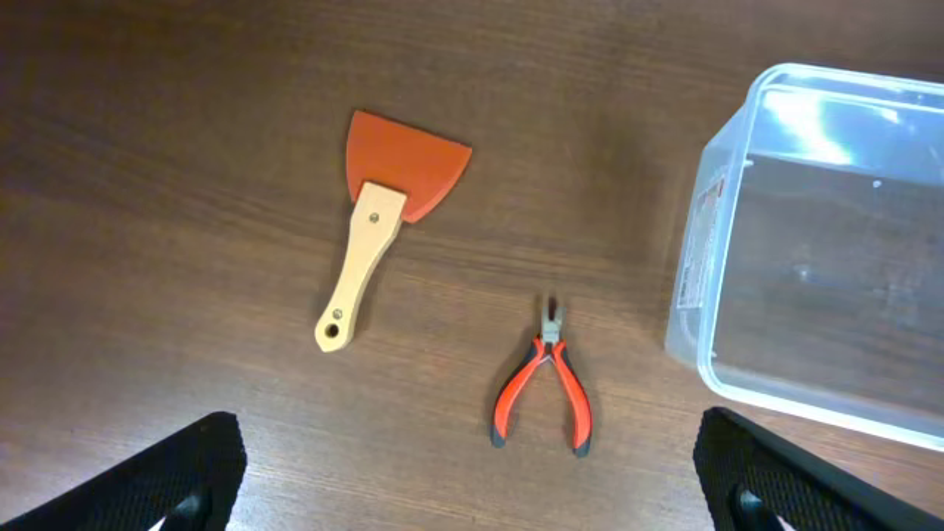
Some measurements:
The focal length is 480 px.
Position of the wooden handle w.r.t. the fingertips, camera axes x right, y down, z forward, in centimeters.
[-7.0, -7.7, 26.2]
